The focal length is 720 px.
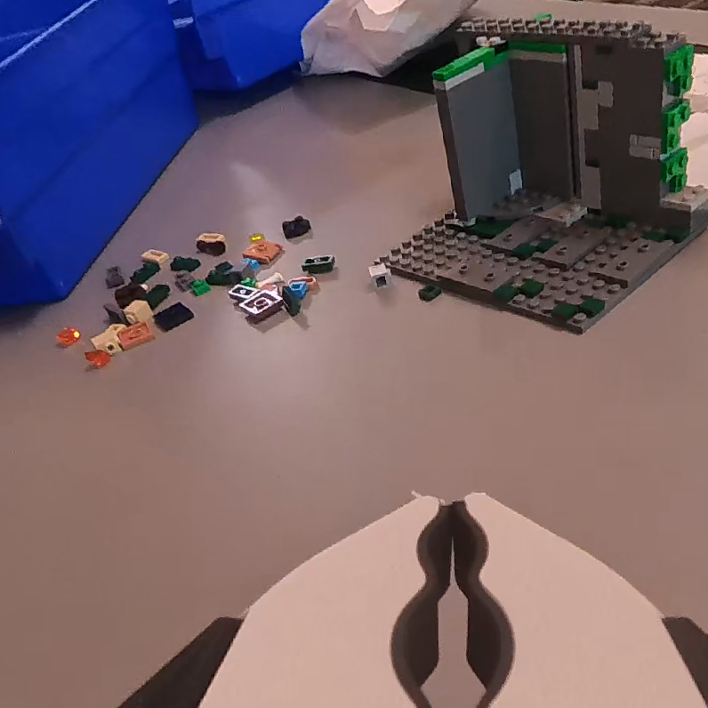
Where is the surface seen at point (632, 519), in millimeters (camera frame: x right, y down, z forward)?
(86, 51, 207)

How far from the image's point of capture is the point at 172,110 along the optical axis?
61.0 cm

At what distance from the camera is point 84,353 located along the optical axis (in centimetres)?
39.4

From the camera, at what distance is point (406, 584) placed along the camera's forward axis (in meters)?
0.097

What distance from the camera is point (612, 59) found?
327 millimetres

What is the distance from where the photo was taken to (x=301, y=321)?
0.363 meters

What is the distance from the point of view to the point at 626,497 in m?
0.216

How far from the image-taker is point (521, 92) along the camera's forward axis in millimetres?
370

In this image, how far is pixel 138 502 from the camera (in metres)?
0.281

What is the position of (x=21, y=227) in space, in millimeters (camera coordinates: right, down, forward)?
(-163, -54, 422)

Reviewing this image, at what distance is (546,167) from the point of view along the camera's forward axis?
1.237ft

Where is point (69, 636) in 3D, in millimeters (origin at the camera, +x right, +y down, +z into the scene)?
(-92, 93, 232)
